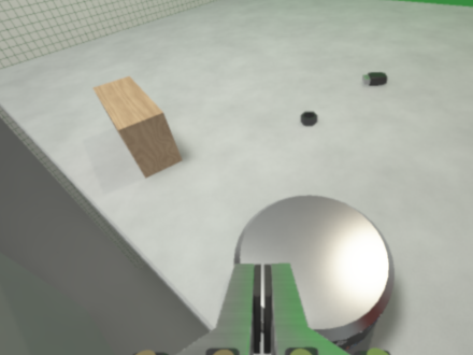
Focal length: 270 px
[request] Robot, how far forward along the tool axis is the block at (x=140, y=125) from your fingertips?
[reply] 14.6 cm
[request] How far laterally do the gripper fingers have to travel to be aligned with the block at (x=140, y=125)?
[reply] 9.9 cm left
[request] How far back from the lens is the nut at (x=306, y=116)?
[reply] 29.2 cm
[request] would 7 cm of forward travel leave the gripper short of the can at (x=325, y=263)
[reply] No
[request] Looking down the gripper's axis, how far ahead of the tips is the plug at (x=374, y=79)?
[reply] 27.1 cm
